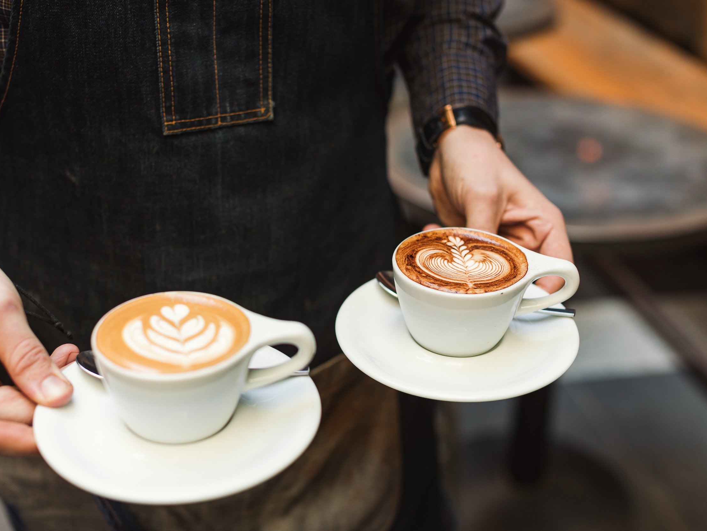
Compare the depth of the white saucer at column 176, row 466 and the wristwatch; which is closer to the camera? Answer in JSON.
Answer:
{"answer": "white saucer"}
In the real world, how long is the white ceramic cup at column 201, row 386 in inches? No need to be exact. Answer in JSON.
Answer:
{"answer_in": 4}
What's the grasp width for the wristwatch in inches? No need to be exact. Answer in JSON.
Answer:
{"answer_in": 2}
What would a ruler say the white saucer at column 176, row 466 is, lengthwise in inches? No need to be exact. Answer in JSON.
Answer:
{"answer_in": 6}
